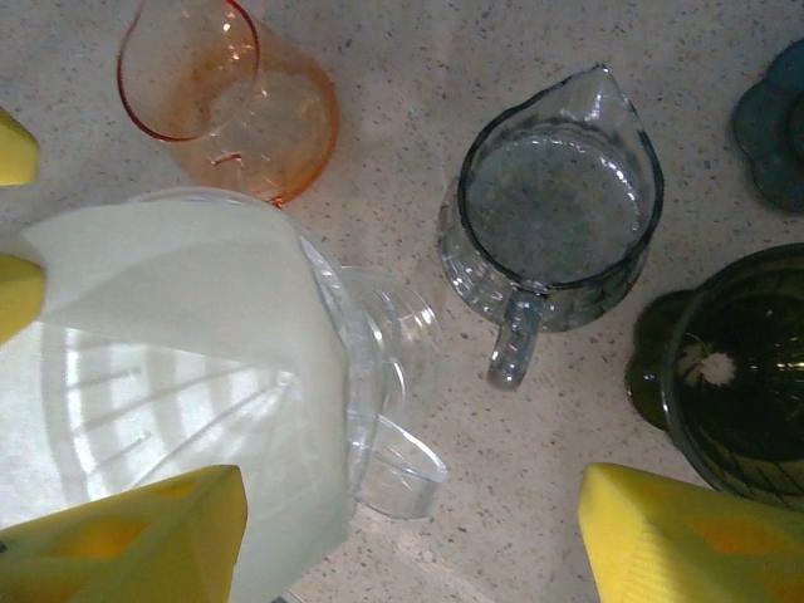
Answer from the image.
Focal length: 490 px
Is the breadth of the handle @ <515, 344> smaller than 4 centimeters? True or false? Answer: True.
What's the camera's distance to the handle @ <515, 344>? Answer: 7.8 inches.
